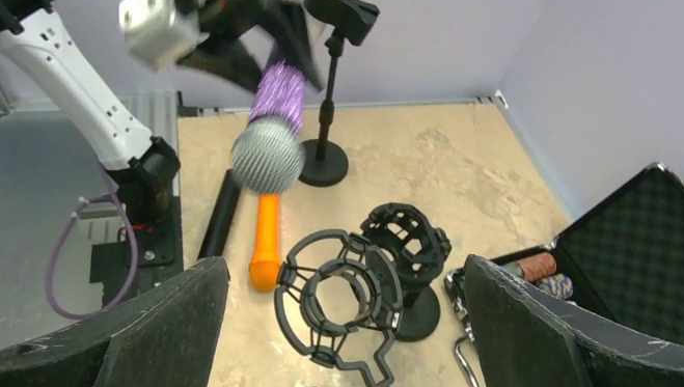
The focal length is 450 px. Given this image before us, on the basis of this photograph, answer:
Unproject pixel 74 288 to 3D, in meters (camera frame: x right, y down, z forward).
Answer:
(-0.378, 0.135, 0.632)

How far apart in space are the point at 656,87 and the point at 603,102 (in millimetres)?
102

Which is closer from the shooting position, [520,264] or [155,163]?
[155,163]

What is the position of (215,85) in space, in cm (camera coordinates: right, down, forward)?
(-25.5, -21.7, 92.1)

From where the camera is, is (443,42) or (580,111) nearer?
(580,111)

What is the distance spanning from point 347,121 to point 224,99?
0.260 m

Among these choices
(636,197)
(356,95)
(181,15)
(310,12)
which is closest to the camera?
(181,15)

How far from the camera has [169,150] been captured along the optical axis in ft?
2.112

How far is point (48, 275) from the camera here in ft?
2.088

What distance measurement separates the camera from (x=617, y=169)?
0.791 metres

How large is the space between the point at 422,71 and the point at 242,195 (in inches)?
19.74

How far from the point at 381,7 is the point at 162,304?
86.2cm

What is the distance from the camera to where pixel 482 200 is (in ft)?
2.819

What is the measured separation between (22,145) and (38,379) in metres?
0.884

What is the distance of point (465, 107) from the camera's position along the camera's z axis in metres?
1.032

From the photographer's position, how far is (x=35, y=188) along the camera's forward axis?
2.383ft

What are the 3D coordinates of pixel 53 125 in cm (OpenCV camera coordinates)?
(-51.8, -12.2, 81.5)

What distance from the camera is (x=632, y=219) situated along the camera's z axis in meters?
0.677

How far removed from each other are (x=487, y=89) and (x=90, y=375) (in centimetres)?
113.6

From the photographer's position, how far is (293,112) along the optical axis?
36.2 centimetres

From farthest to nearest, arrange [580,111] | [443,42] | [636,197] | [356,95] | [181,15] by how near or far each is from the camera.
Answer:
[356,95] > [443,42] > [580,111] > [636,197] > [181,15]

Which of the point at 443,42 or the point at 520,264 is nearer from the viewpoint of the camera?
the point at 520,264

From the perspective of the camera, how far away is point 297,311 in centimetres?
66.8
